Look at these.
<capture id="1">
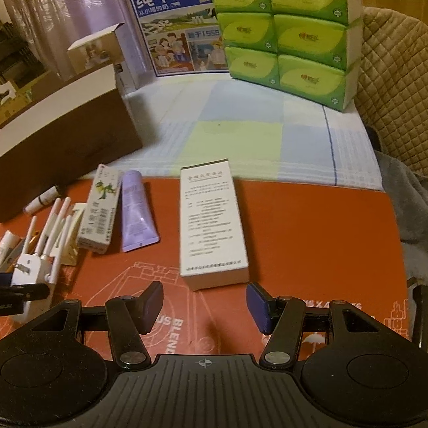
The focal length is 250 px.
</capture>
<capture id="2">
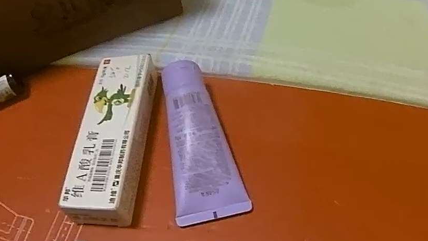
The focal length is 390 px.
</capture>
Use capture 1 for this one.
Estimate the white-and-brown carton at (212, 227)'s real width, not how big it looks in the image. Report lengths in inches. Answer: 2.4 inches
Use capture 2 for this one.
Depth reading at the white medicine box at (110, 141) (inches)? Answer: 9.7 inches.
